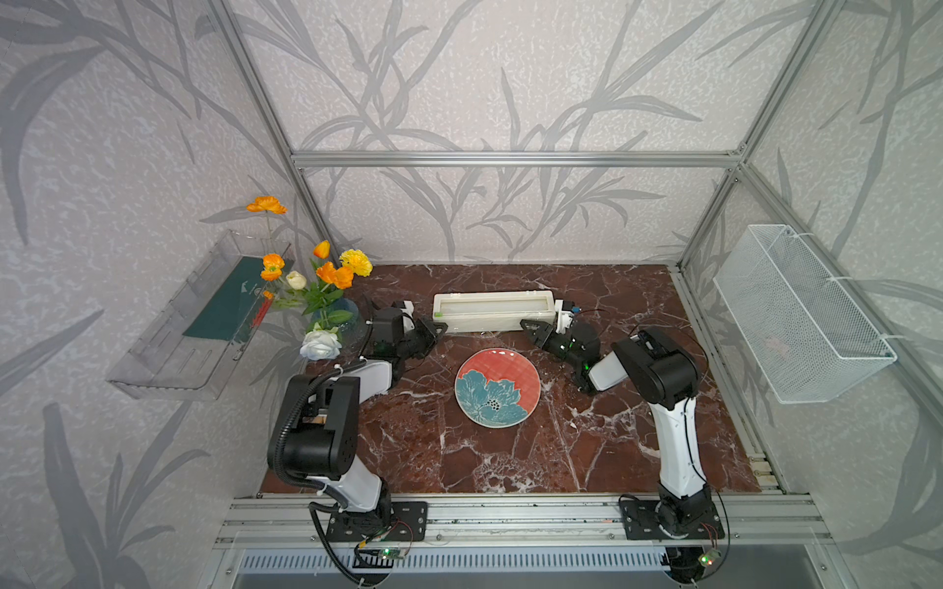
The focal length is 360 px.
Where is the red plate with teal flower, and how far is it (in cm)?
(496, 388), 93.4 cm
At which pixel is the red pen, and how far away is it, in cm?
(266, 305), 71.4 cm
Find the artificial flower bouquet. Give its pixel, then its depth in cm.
(322, 343), 71.0 cm
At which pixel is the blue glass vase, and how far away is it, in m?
(343, 315), 0.804 m
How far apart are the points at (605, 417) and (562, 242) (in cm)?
58.0
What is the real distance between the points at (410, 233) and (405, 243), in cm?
4.6
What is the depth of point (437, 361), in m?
1.000
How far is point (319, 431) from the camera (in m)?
0.476
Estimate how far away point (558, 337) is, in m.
0.916
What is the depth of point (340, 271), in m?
0.758
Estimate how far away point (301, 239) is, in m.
1.053
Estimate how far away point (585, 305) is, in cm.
112.9
